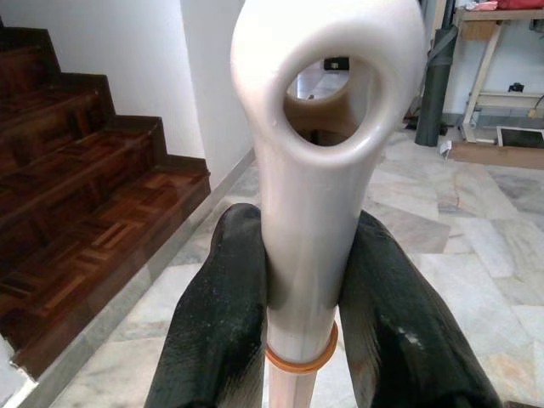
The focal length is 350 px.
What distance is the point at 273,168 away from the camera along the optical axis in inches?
2.45

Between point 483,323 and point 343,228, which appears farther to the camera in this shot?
point 483,323

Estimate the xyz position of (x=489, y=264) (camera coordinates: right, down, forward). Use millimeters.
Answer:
(685, 203, 1122)

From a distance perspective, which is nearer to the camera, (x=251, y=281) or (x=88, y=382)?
(x=251, y=281)

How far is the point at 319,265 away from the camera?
74 mm

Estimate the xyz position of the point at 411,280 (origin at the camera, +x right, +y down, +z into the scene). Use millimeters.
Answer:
(26, 15, 67)

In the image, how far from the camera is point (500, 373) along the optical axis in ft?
2.721

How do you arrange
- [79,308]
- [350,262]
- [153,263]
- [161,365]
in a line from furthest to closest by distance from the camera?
[153,263], [79,308], [350,262], [161,365]

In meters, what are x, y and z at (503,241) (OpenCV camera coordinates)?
(0.793, 0.139, 1.216)

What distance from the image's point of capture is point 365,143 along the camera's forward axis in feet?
0.195

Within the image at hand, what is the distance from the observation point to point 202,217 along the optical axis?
1.369m

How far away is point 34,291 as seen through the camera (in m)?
0.852

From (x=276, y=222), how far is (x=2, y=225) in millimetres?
1059

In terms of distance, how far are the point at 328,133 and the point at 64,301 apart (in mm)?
957

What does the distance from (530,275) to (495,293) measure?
15.7cm

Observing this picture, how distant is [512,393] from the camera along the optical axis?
793mm

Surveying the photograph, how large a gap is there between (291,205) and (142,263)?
107.0 centimetres

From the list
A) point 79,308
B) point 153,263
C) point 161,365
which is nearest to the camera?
point 161,365

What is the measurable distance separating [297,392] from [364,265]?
7.2 cm

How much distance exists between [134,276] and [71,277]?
166 millimetres

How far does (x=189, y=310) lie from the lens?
0.061 meters

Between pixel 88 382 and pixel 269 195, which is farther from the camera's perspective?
pixel 88 382

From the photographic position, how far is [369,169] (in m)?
0.064
